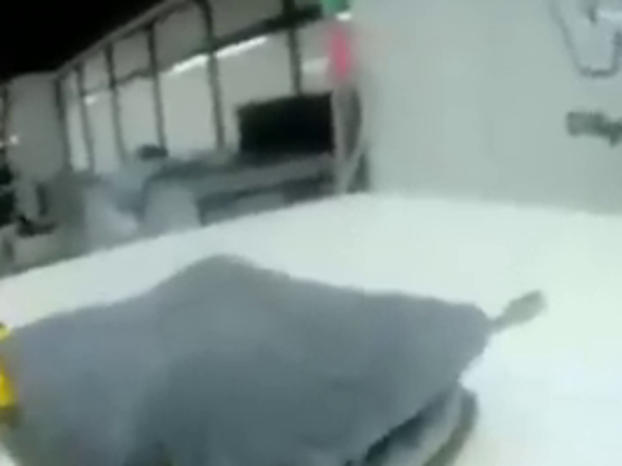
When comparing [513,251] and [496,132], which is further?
[496,132]

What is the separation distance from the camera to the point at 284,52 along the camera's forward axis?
12.520 feet

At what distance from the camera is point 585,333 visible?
31.1 cm

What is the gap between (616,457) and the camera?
178mm

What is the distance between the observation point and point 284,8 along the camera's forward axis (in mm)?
3712

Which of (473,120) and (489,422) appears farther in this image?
(473,120)

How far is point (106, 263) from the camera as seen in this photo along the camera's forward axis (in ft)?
1.975

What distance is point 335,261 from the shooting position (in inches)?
21.09

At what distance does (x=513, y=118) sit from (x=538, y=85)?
0.226m

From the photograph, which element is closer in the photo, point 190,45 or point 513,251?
point 513,251

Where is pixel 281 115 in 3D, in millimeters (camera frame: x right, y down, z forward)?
(-203, -908, 3782)

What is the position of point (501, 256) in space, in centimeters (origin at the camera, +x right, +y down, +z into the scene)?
(21.2, 2.1, 52.1)

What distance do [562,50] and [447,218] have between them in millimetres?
1965

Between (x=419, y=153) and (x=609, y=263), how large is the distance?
2.199m

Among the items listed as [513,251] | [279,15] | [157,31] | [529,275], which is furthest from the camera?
[157,31]

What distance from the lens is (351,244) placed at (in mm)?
608

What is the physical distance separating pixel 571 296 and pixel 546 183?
7.216 feet

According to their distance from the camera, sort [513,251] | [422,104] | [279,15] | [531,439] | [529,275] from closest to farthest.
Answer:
1. [531,439]
2. [529,275]
3. [513,251]
4. [422,104]
5. [279,15]

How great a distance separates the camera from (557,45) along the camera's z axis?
2138 millimetres

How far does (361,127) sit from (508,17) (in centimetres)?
103.9

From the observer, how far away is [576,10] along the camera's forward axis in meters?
2.029

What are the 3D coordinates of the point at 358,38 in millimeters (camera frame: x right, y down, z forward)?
(302, -1083, 2630)

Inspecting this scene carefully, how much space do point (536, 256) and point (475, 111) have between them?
211.5cm
